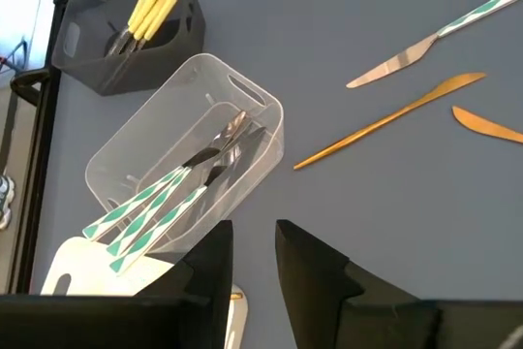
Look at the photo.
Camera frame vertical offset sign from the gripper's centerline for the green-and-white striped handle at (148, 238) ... down
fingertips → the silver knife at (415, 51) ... 357 mm
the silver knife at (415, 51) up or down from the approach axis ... up
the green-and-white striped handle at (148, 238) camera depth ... 283 mm
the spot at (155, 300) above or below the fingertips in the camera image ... below
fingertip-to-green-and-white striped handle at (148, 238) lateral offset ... left by 78 mm
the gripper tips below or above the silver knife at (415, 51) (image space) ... below
